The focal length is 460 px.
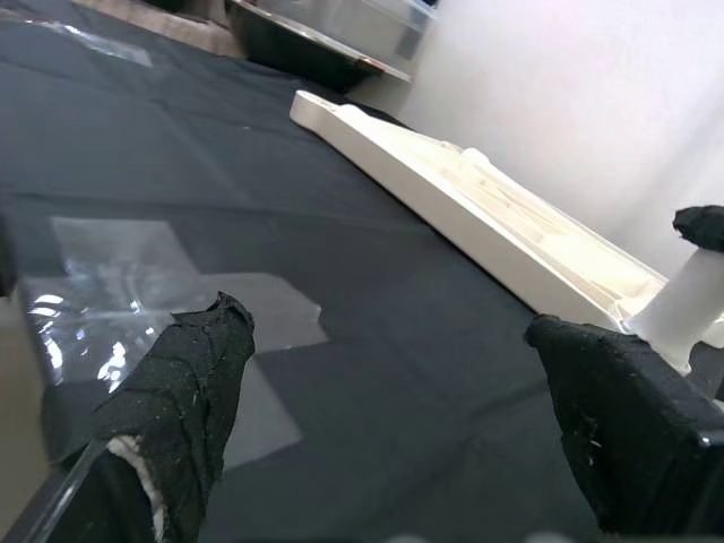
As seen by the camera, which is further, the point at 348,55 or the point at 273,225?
the point at 348,55

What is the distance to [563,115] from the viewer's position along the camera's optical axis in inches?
29.85

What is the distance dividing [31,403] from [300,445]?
0.077 meters

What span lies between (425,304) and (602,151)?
59.4 cm

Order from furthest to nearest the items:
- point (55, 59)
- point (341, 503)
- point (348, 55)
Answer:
point (348, 55), point (55, 59), point (341, 503)

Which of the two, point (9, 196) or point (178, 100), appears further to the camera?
point (178, 100)

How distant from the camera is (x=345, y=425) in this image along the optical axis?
162mm

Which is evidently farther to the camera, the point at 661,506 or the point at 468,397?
the point at 468,397

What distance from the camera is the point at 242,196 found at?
0.968 ft

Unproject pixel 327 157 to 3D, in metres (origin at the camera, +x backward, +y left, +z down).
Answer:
(-0.459, 0.041, -0.111)

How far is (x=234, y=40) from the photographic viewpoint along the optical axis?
794 mm

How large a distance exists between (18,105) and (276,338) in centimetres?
22.2

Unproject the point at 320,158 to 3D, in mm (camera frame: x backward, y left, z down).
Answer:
(-448, 46, -107)

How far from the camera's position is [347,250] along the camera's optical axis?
0.296 m

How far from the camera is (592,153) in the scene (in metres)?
0.735

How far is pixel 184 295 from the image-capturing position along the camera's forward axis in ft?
0.606

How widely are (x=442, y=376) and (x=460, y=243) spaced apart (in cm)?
19.3

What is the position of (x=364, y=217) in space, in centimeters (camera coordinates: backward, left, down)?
(-36.2, 0.3, -4.1)

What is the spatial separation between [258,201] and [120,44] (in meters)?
0.333

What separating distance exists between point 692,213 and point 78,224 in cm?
33.8

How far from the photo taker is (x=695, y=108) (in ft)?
2.129

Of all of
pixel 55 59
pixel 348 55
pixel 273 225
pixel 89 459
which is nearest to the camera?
pixel 89 459

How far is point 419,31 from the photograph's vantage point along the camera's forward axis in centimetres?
89.4
